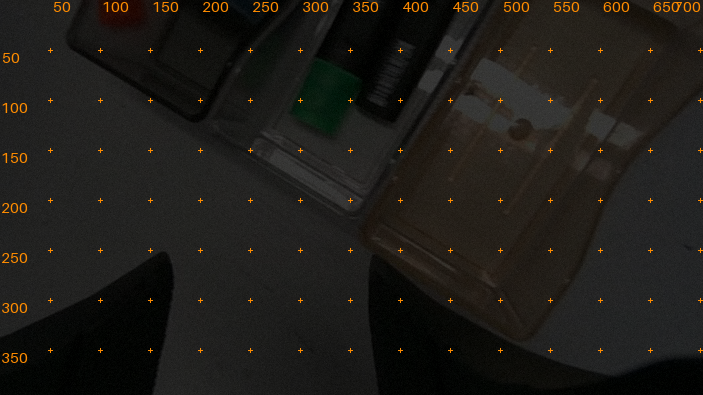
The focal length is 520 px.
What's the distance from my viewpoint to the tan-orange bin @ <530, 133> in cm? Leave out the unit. 26
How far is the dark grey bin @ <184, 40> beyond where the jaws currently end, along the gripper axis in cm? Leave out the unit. 18
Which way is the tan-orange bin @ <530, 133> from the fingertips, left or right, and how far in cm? right by 12
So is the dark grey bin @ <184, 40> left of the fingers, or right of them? left
